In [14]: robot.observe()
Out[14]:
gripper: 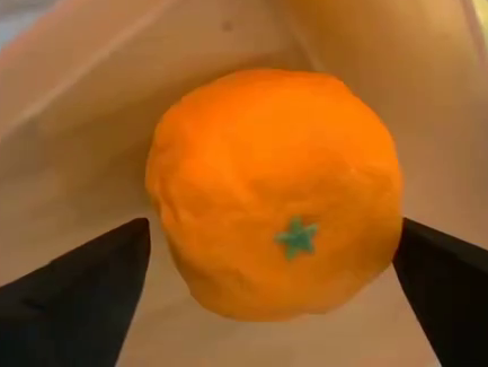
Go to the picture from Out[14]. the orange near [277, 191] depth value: 0.081 meters
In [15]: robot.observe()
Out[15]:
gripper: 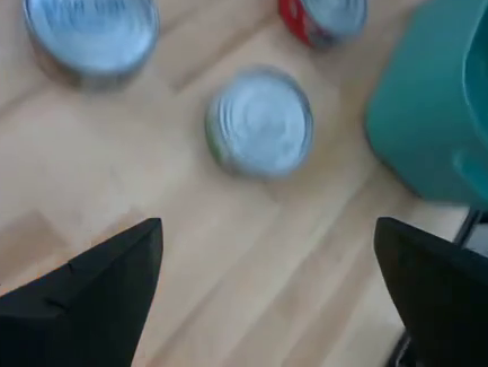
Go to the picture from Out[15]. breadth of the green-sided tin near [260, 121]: 0.089 meters
